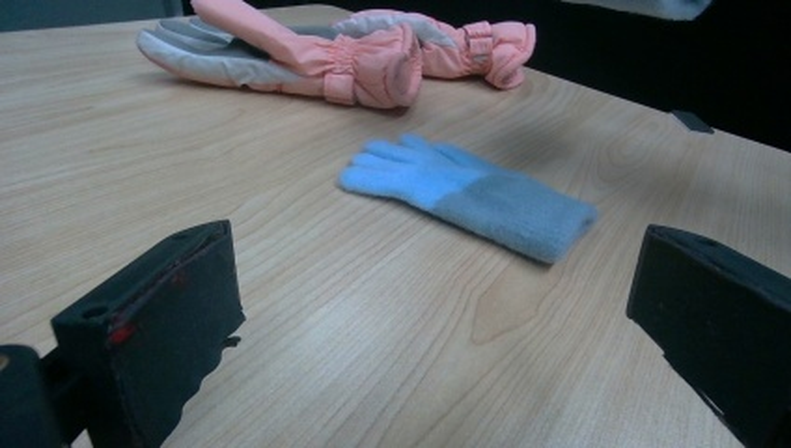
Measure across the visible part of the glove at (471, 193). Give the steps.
Real size ≈ 13.0 cm
Opposite edges: (360, 153), (580, 234)
Apparent size = √((580 - 360)² + (234 - 153)²) = 234 px
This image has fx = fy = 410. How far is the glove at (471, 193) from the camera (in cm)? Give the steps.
Depth = focal length · real size / apparent size = 410 · 13.0 / 234 = 22.8 cm
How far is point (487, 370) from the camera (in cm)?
14.5
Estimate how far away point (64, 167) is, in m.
0.21
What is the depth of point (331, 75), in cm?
29.4
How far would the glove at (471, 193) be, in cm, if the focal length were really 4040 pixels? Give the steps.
Depth = focal length · real size / apparent size = 4040 · 13.0 / 234 = 224.4 cm
